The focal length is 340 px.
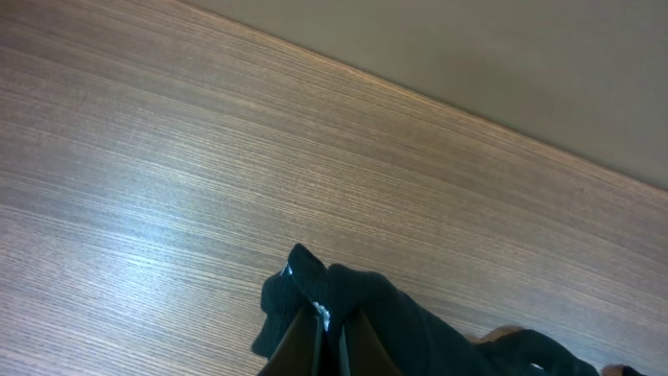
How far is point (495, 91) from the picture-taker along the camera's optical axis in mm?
365

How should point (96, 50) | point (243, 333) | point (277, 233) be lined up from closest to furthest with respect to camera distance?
point (243, 333) → point (277, 233) → point (96, 50)

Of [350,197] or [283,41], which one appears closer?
[350,197]

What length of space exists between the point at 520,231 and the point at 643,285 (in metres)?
0.157

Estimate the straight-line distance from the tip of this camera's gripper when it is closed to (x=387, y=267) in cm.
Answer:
24.9

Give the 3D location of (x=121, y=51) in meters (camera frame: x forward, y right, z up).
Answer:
(0.357, -0.227, 0.146)

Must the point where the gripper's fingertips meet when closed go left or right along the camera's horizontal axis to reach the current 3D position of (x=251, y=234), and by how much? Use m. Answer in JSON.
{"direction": "left", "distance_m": 0.079}

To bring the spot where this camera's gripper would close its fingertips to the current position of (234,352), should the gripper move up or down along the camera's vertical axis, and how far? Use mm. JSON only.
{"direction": "down", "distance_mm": 106}

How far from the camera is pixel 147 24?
0.373 meters

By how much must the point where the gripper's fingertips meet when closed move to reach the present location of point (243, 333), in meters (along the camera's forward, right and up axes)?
(0.199, -0.078, -0.093)

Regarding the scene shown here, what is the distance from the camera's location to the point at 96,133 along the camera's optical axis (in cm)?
32.7

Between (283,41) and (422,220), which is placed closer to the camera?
(422,220)

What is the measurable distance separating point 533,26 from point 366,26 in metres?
0.149

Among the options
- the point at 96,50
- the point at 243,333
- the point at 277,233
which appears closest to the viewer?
the point at 243,333

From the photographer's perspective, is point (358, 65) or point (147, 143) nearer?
point (147, 143)

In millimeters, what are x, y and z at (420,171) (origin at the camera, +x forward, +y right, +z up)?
(374, 94, 19)

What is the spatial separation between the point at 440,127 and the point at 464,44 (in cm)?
10.1

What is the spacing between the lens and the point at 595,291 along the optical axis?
0.366 meters

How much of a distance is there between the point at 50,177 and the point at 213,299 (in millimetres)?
188

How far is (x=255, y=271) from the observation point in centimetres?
31.3

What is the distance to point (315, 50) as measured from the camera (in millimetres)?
395

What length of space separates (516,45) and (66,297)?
1.466ft

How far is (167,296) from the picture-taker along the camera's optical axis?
0.293 metres

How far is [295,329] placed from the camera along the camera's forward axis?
0.232 feet

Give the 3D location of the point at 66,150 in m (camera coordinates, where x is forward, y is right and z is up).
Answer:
(0.316, -0.253, 0.036)

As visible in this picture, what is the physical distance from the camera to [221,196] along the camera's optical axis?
32.8 centimetres

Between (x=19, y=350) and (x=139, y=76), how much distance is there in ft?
0.862
